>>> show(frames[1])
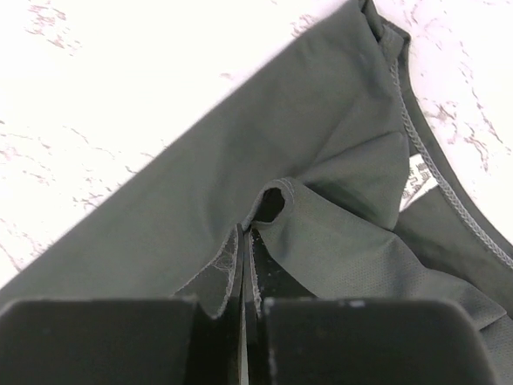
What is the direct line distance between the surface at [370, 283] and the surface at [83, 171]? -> around 20.4 centimeters
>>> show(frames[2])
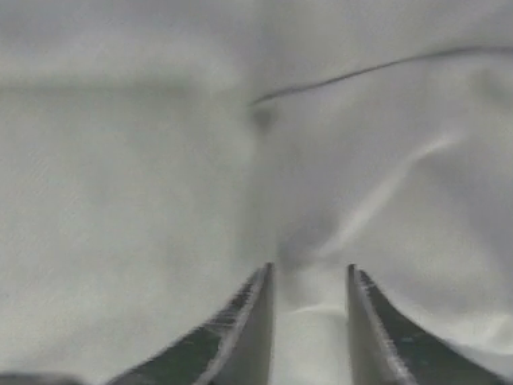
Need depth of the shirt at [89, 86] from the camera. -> around 16.6 centimeters
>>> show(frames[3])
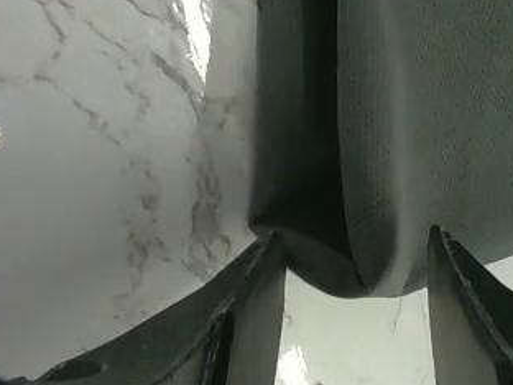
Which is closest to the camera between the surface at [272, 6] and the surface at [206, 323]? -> the surface at [206, 323]
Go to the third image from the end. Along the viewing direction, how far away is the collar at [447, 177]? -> around 19.1 centimeters
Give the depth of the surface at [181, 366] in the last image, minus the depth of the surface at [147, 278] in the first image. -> -16.0 centimeters
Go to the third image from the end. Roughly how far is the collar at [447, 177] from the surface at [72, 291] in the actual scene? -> around 26.6 centimeters
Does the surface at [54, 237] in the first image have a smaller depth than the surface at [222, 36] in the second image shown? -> no
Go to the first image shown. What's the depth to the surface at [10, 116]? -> around 24.2 centimeters
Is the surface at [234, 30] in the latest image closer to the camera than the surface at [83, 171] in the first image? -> yes
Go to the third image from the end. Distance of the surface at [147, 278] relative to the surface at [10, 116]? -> around 15.5 centimeters
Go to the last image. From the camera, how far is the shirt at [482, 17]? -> around 17.8 centimeters
